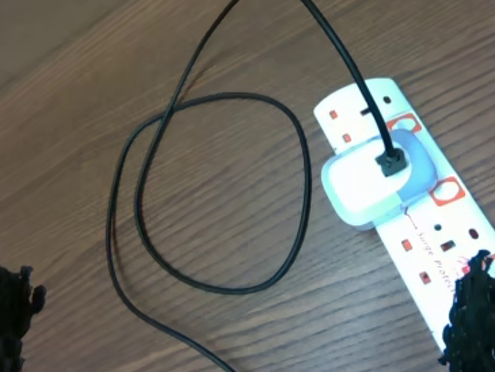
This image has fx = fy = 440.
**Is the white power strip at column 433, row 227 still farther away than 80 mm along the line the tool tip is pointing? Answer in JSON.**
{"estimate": true}

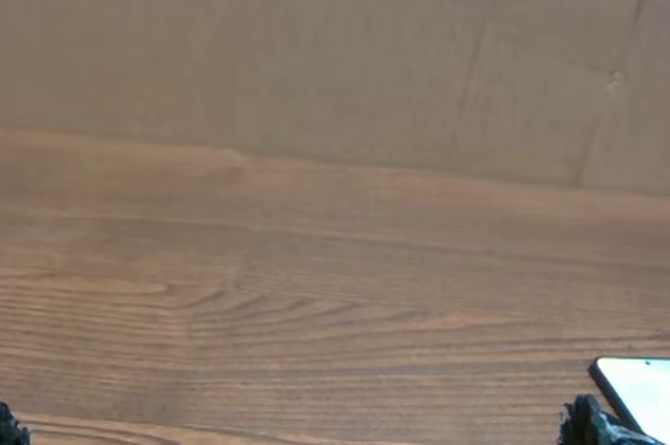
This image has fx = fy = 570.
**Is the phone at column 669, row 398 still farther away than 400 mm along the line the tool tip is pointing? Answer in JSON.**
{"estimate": false}

